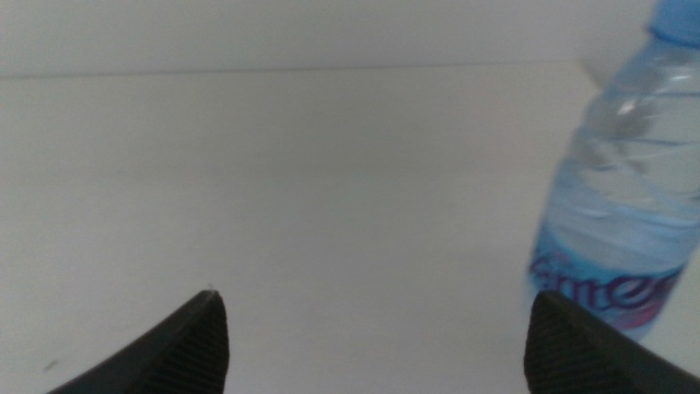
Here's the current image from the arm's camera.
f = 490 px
Q: How would you describe where the blue cap at <674, 26> is, relative to the fingers, on all three gripper axes?
1) 10 cm left, 7 cm up, 7 cm forward
2) 10 cm right, 7 cm up, 7 cm forward
3) 10 cm left, 7 cm down, 7 cm forward
4) 10 cm right, 7 cm down, 7 cm forward
A: 2
Q: What lateral offset separates the bottle at <618, 236> from the gripper's fingertips?
1) 10 cm left
2) 10 cm right
A: 2
Q: Depth reading at the bottle at <618, 236>?
1) 12 cm
2) 20 cm
3) 34 cm
4) 7 cm
A: 2
